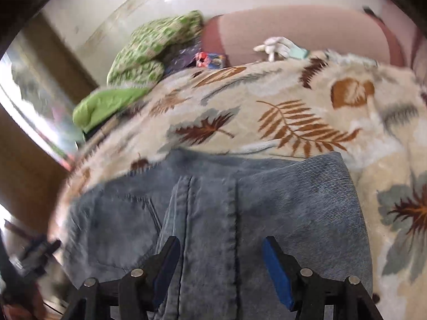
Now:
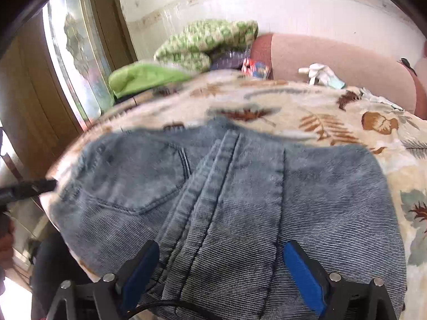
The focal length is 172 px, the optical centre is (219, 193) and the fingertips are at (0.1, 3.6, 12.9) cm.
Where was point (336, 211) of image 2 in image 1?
[294, 241]
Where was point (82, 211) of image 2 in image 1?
[90, 273]
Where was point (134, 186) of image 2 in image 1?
[123, 246]
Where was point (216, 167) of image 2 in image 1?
[176, 223]
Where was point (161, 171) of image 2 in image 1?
[138, 228]
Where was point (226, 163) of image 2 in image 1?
[184, 217]
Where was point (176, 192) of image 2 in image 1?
[153, 248]
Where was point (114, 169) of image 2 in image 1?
[102, 233]
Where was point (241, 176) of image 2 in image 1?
[198, 227]
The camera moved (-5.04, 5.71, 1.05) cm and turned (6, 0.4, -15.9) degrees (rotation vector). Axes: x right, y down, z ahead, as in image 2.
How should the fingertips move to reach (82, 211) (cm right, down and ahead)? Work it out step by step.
Same point in image 1: (90, 273)
Lens distortion: too large to triangulate
Estimated depth ≈ 15.5 cm
Right of the camera ≈ -16.4 cm
Down from the camera ≈ 2.2 cm
Offset = (right, down, depth) - fingertips = (-16.4, 2.2, 15.5) - (0.1, 3.6, 12.9) = (-16.5, -1.4, 2.6) cm
Would closing now pinch that exact spot? no
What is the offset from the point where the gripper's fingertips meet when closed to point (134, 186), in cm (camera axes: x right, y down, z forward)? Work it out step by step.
Same point in image 1: (123, 246)
Lens distortion: too large to triangulate
Estimated depth ≈ 17.0 cm
Right of the camera ≈ -9.2 cm
Down from the camera ≈ -0.7 cm
Offset = (right, down, depth) - fingertips = (-9.2, -0.7, 17.0) - (0.1, 3.6, 12.9) = (-9.3, -4.3, 4.1) cm
Would closing now pinch that exact spot? no
